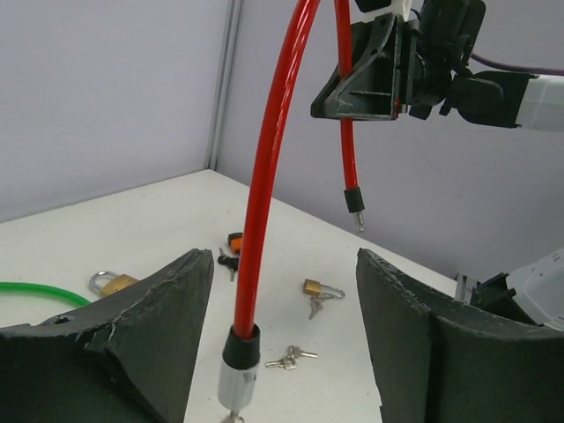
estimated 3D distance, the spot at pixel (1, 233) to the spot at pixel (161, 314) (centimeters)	61
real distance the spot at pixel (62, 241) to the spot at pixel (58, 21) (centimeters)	36
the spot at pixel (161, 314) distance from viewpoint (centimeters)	9
